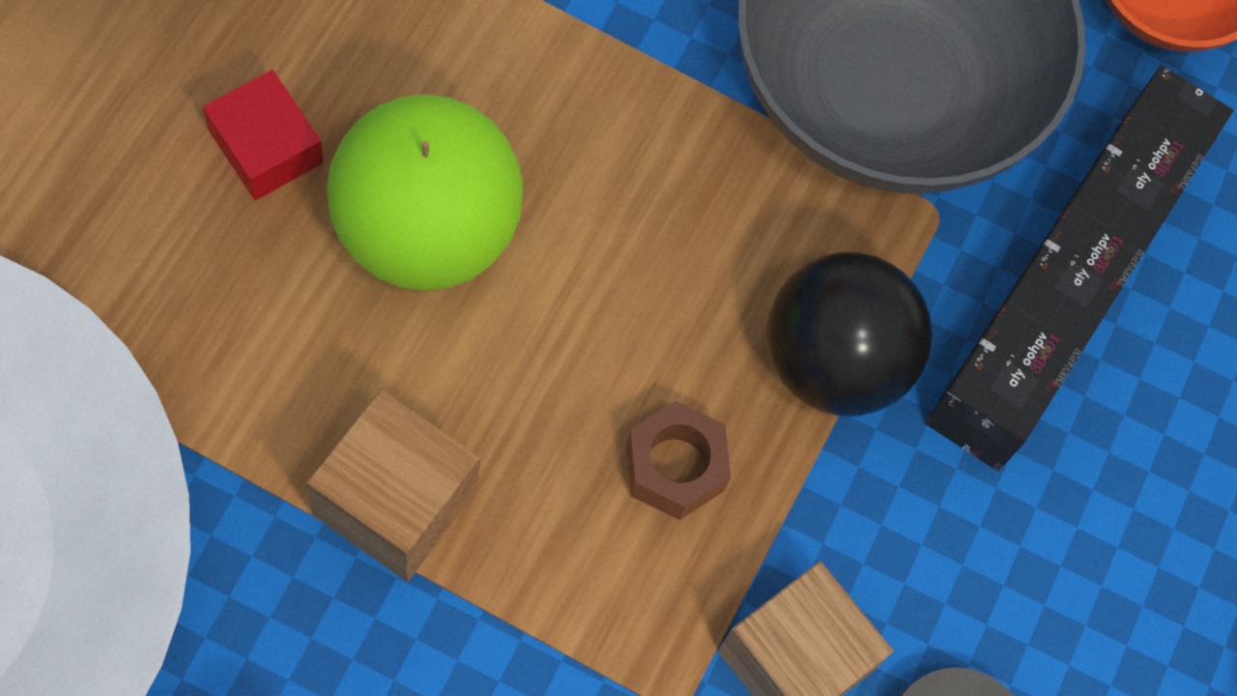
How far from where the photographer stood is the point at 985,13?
3.060ft

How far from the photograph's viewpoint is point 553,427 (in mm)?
865

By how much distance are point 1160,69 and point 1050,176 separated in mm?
66

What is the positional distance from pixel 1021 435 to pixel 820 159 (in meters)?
0.139

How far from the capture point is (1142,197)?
0.878m

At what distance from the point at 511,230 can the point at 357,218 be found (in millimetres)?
63

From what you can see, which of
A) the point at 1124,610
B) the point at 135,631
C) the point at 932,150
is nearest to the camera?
the point at 135,631

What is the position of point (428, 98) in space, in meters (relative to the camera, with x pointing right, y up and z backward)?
(-0.076, 0.100, -0.844)

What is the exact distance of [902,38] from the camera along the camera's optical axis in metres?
0.937

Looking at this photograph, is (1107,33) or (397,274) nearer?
(397,274)

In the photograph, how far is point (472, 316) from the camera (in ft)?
2.883

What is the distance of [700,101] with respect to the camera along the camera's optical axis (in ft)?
3.024

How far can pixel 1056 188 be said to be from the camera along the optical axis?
0.925 m

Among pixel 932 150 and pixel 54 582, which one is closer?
pixel 54 582

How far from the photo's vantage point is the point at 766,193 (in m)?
0.910

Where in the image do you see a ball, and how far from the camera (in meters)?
[848,333], 0.821 meters

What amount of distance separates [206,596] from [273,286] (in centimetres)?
13.3

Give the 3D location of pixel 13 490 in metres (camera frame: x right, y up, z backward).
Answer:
(-0.239, -0.056, -0.835)
